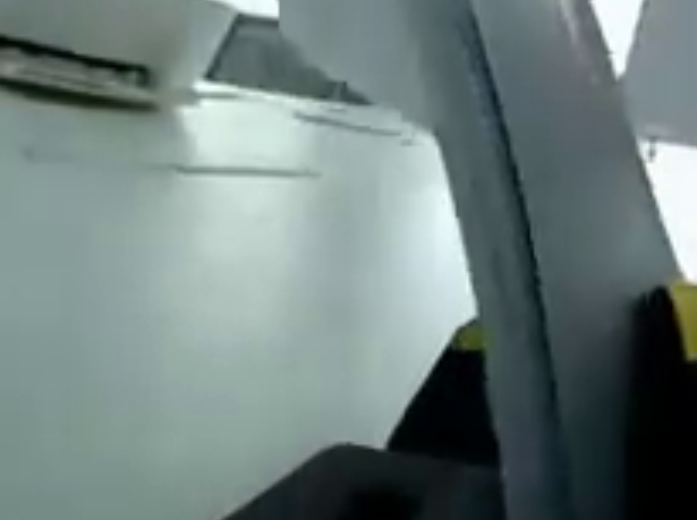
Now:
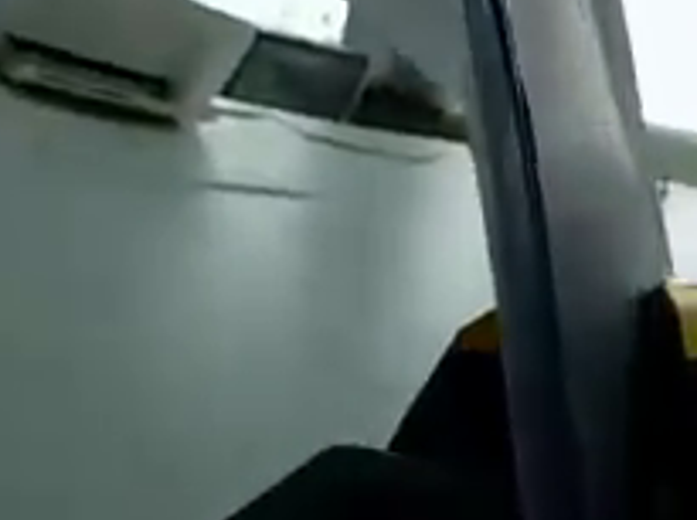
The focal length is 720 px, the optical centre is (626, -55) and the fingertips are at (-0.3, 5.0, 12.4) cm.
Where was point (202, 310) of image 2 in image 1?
[195, 295]
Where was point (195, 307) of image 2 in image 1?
[188, 292]
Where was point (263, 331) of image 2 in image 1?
[258, 313]
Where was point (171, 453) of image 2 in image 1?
[167, 441]
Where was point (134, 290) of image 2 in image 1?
[124, 279]
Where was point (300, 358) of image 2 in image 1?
[297, 338]
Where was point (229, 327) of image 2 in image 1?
[224, 311]
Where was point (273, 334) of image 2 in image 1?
[268, 316]
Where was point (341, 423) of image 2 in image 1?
[342, 402]
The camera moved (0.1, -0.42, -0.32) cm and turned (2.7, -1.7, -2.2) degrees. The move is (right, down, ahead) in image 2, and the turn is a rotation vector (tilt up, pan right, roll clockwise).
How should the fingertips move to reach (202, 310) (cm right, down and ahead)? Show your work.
Match in image 1: (195, 295)
Lens distortion: too large to triangulate
Estimated depth ≈ 24.2 cm
Right of the camera ≈ -18.5 cm
Down from the camera ≈ 15.9 cm
Offset = (right, down, depth) - fingertips = (-18.5, 15.9, 24.2) - (-0.3, 5.0, 12.4) = (-18.2, 10.9, 11.8) cm
Between the fingers? no
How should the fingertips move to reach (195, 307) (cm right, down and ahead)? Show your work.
Match in image 1: (188, 292)
Lens distortion: too large to triangulate
Estimated depth ≈ 24.3 cm
Right of the camera ≈ -18.9 cm
Down from the camera ≈ 15.8 cm
Offset = (right, down, depth) - fingertips = (-18.9, 15.8, 24.3) - (-0.3, 5.0, 12.4) = (-18.6, 10.8, 11.9) cm
Between the fingers? no
